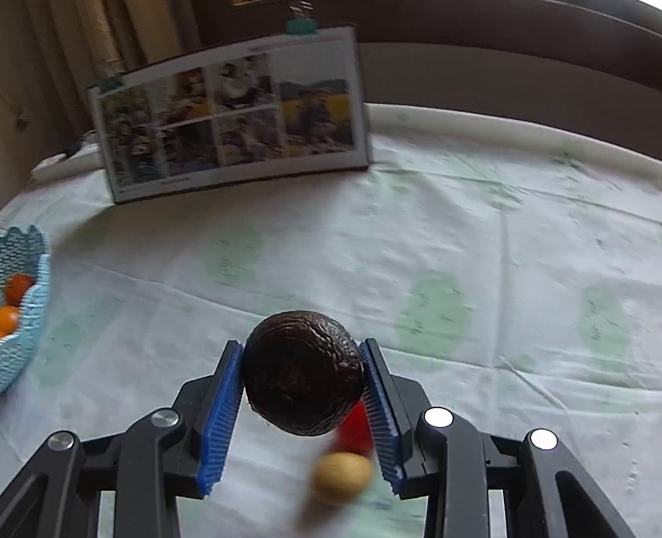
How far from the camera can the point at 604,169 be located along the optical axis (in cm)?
30.4

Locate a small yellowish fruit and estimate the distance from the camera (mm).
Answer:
[342,477], 134 mm

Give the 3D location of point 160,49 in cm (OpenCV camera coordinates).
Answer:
(-36.4, -47.9, 61.2)

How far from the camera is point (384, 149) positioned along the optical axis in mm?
360

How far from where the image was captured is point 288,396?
102 millimetres

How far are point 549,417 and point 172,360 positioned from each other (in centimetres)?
22.3

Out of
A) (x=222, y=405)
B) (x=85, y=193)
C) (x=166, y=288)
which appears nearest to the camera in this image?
(x=222, y=405)

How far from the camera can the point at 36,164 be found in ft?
2.181

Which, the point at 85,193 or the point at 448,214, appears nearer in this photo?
the point at 448,214

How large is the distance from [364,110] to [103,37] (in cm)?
64.6

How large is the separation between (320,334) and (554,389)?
0.490ft

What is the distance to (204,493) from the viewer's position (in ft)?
0.206

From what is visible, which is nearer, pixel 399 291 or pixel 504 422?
pixel 504 422

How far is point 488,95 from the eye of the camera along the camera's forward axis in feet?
1.837

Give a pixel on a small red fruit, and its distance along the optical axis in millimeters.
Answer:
[352,433], 151 millimeters

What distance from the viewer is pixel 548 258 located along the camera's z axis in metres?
0.232

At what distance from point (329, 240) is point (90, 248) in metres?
0.241

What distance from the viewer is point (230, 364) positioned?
102 millimetres

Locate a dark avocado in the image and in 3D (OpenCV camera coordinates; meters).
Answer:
(301,371), at (-0.008, 0.030, 0.102)

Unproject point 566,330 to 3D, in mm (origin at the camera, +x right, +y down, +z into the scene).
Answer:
(149, 39, 189)
